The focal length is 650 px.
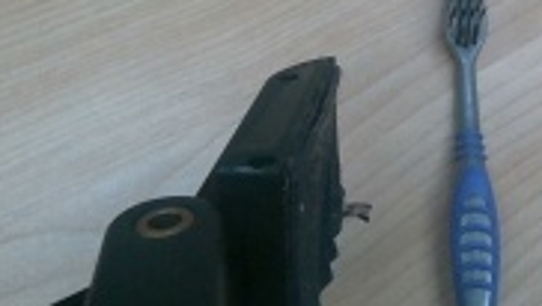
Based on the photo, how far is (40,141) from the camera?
200 millimetres

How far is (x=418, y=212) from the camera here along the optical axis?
17.7 centimetres

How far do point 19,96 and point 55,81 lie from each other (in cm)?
1.0

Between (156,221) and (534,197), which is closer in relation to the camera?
(156,221)

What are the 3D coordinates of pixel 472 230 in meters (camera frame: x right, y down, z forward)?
(0.052, 0.020, 0.162)

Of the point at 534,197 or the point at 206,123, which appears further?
the point at 206,123

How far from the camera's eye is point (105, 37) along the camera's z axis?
20.8cm

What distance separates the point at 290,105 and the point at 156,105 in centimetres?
11.2

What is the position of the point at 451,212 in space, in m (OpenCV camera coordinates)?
(0.048, 0.016, 0.170)

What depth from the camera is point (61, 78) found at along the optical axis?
0.21 m

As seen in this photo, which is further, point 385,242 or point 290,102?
point 385,242

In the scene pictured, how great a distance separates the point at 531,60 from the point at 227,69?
9.3 centimetres

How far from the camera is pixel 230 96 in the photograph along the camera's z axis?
19.6cm

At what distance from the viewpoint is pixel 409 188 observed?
180mm

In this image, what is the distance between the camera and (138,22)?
20.9 cm

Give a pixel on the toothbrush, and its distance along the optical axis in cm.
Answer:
(472, 227), 16.2 cm

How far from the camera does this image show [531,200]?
0.570 ft

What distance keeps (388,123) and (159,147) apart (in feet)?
0.21
